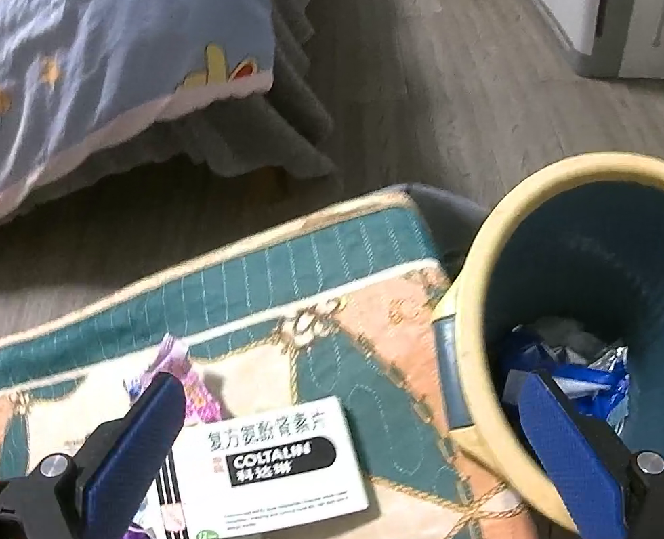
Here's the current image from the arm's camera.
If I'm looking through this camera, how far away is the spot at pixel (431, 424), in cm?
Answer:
About 23.0 cm.
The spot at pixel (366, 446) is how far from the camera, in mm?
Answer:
About 237 mm.
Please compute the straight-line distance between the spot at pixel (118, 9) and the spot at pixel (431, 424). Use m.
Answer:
About 0.426 m.
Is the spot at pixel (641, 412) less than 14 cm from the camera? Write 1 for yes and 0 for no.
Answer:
0
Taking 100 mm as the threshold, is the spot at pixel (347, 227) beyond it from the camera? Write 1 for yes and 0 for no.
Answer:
1
